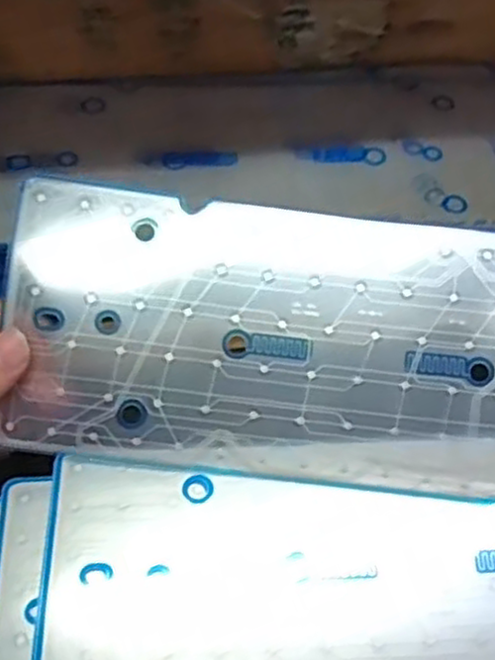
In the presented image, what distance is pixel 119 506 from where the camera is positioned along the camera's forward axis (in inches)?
10.95

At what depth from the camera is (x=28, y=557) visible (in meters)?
0.272

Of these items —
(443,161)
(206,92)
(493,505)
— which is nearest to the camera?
(493,505)

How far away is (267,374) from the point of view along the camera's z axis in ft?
0.963

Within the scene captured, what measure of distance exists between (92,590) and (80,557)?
1.4 cm

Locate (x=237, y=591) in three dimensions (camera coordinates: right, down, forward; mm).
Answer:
(-4, 96, 259)

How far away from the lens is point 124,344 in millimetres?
296

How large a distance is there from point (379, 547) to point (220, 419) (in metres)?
0.081

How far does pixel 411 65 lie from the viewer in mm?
418

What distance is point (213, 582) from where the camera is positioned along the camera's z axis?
26.2 centimetres

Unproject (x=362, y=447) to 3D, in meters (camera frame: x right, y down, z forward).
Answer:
(0.046, 0.047, 0.286)

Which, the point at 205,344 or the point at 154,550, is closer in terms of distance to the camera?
the point at 154,550

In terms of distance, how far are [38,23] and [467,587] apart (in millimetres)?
331

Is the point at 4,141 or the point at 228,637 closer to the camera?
the point at 228,637

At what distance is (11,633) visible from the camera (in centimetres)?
25.5

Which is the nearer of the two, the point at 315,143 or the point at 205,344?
the point at 205,344

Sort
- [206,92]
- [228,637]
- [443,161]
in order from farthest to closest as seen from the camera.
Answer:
[206,92] > [443,161] > [228,637]

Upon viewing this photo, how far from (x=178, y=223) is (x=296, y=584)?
0.152m

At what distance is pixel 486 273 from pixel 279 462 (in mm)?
114

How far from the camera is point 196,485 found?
0.285 metres

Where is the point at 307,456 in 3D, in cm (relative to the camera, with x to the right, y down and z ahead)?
(2.4, 5.1, 28.8)

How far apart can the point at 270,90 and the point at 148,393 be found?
0.202 m

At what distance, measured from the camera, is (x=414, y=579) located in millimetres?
259
